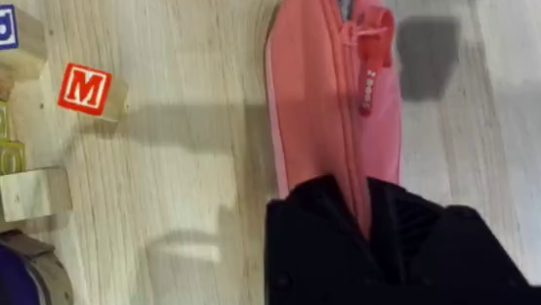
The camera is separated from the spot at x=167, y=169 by 10.1 inches.
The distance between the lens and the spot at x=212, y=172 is 10.2 inches.
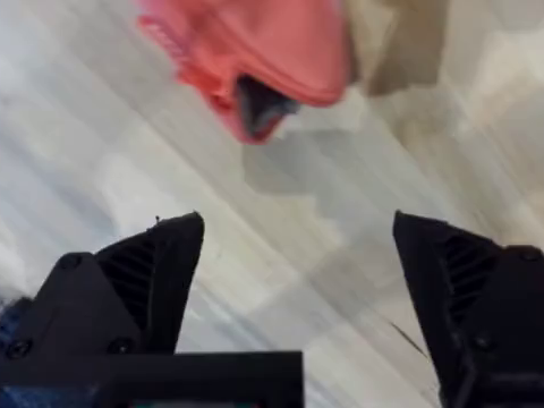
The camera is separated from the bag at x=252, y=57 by 7.8 inches.
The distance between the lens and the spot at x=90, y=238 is 15.0 inches.
